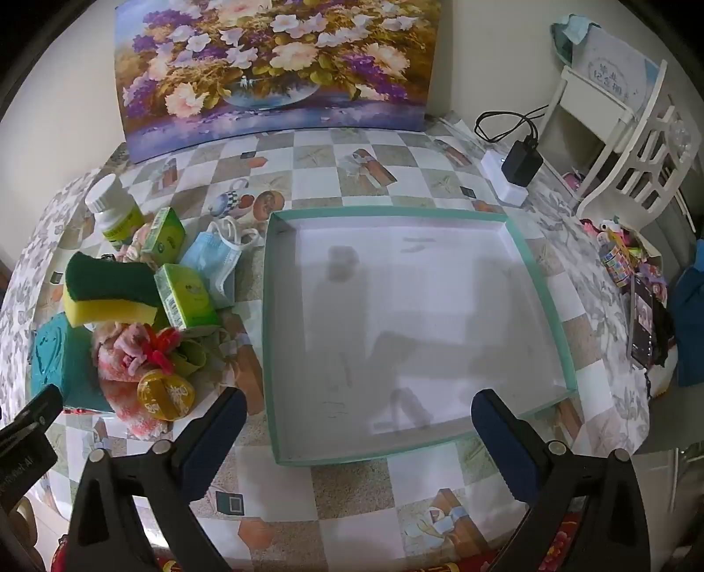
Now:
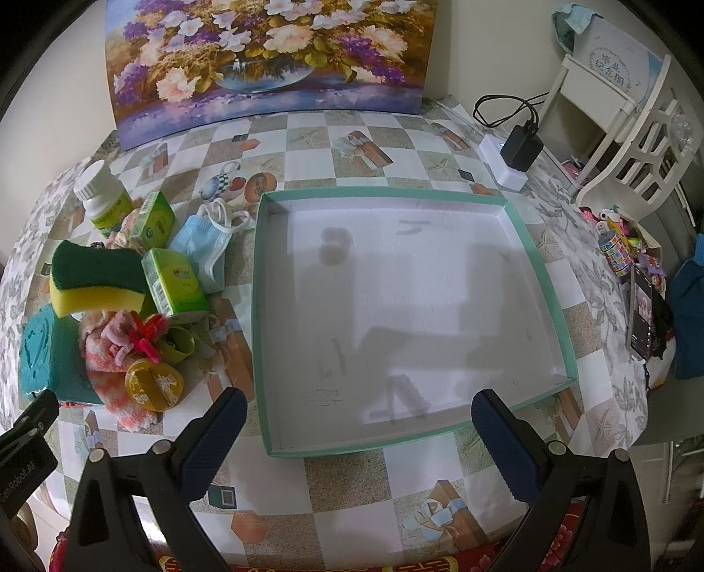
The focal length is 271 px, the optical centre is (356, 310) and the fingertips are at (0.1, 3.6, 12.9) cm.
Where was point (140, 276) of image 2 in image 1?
[152, 289]
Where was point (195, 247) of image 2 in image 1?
[205, 263]
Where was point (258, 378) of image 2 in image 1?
[267, 390]
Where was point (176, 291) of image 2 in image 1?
[188, 305]
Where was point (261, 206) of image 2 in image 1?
[269, 224]
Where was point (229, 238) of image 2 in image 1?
[239, 255]
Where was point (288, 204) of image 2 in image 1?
[296, 223]
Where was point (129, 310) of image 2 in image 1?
[142, 323]
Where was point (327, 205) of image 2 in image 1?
[334, 224]
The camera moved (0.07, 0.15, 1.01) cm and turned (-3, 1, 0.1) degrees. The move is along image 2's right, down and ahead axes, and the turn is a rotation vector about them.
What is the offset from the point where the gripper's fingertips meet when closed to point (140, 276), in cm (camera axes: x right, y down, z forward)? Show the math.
Match in image 1: (152, 289)
Lens distortion: too large to triangulate
Depth: about 17.6 cm
Right of the camera: about -18.6 cm
Down from the camera: about -2.9 cm
From the fingertips = (right, down, depth) - fingertips = (-18.6, -2.9, 17.6) - (0.1, 3.6, 12.9) = (-18.7, -6.5, 4.7) cm
Between the fingers? no
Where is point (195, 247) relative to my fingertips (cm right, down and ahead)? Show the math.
Match in image 1: (205, 263)
Lens distortion: too large to triangulate
Depth: about 22.0 cm
Right of the camera: about -15.4 cm
Down from the camera: about -6.0 cm
From the fingertips = (right, down, depth) - fingertips = (-15.4, -6.0, 22.0) - (0.1, 3.6, 12.9) = (-15.5, -9.6, 9.1) cm
Between the fingers? no
